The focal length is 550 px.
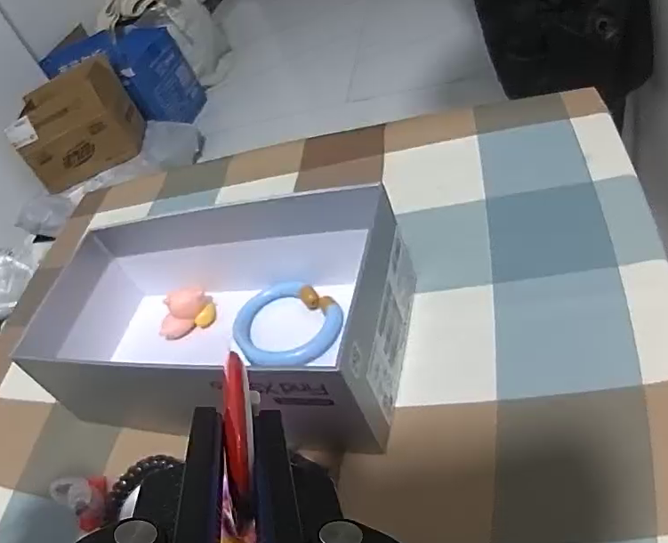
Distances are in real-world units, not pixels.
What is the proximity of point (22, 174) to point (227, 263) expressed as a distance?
1.17 meters

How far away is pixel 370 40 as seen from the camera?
1.50m

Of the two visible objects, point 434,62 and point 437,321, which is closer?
point 437,321

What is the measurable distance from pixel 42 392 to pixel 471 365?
10.20 inches

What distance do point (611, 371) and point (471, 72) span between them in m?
1.14

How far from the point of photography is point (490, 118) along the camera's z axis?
1.138 ft

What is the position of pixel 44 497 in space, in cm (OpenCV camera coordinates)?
(-15.3, 12.4, 24.9)

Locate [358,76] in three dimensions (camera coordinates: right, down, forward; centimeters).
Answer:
(7.4, -50.0, 136.3)

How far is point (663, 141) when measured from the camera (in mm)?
481

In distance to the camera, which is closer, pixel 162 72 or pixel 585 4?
pixel 585 4

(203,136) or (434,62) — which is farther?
(203,136)

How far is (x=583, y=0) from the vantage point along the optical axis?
0.40 m

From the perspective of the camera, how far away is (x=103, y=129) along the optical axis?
1126mm

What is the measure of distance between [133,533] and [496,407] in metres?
0.17

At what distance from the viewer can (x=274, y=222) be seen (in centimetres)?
26.9

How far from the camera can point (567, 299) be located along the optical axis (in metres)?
0.24

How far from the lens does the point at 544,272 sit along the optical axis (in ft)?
0.82
